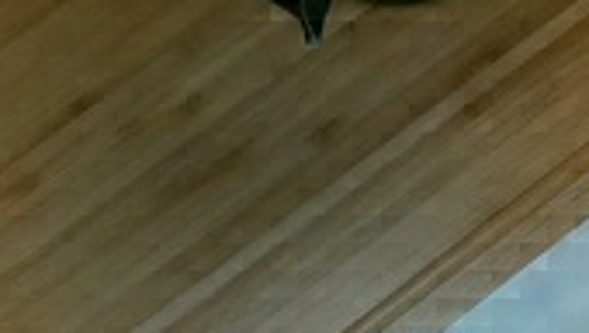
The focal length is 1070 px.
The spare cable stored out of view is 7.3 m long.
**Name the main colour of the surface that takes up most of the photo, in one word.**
Brown

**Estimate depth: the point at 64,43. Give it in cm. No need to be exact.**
47 centimeters.

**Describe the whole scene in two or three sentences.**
A brown wooden surface with diagonal strips of grain fills most of the view. A dark, pointed shape pokes in at the top edge, and a pale bluish-grey area shows in the bottom right corner. The image is blurry and rather dim.

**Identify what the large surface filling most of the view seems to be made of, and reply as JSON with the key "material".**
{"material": "wood"}

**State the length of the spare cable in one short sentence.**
The spare cable is 7.3 m long.

